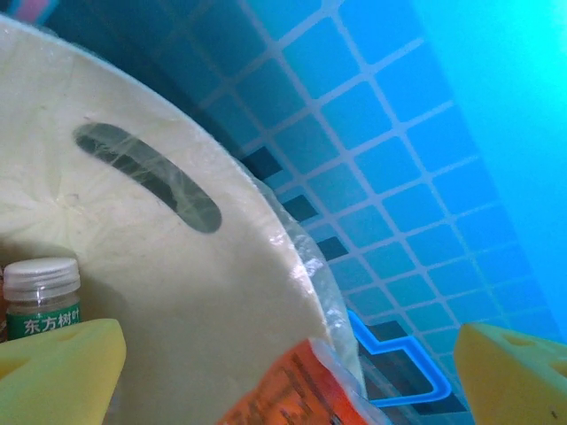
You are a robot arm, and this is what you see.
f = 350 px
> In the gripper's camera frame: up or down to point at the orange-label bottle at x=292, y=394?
down
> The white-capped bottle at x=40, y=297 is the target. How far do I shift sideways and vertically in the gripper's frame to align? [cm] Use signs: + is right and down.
[-15.2, 6.8]
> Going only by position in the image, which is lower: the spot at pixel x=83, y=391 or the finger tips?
the spot at pixel x=83, y=391
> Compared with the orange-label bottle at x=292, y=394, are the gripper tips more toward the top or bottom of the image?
top
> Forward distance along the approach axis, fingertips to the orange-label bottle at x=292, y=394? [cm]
1.7
